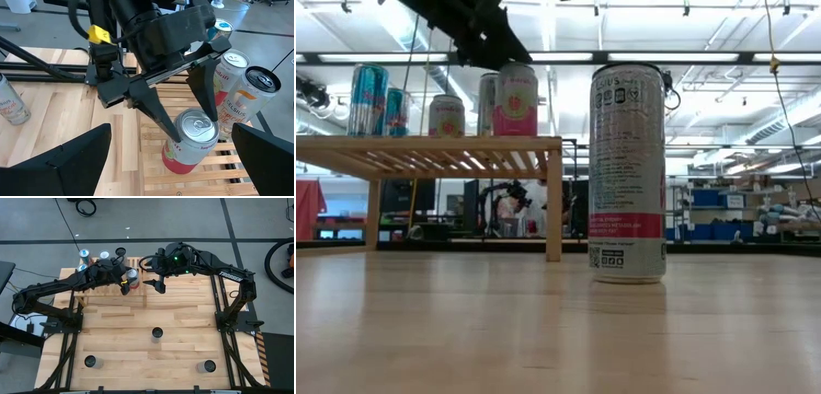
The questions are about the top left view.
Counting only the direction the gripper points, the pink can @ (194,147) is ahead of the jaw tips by 92 millimetres.
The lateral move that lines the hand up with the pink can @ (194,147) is 37 millimetres to the right.
